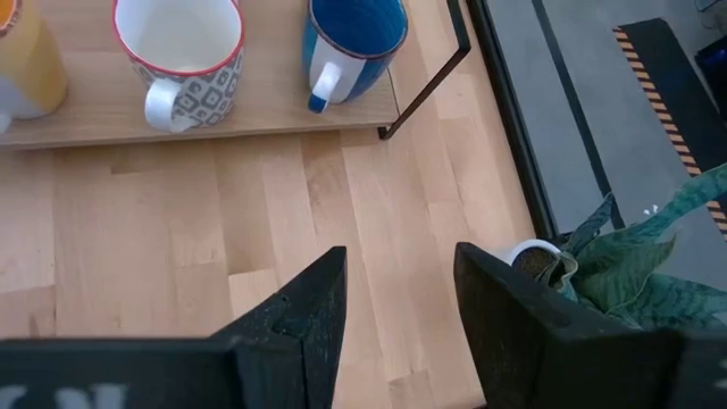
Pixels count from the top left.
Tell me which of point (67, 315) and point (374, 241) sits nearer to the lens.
point (67, 315)
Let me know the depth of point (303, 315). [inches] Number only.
2.6
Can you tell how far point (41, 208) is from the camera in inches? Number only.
12.7
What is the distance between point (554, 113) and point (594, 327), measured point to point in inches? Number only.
82.6
